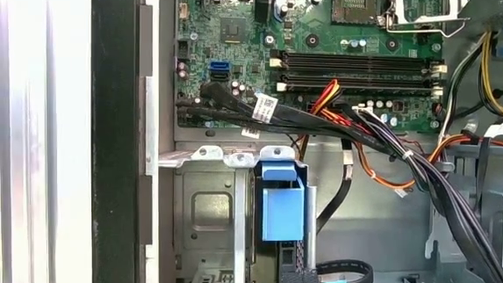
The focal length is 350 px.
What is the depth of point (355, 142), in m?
0.280
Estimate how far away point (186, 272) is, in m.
0.319
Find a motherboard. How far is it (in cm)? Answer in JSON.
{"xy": [282, 9], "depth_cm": 30.4}
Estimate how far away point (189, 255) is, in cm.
32.1
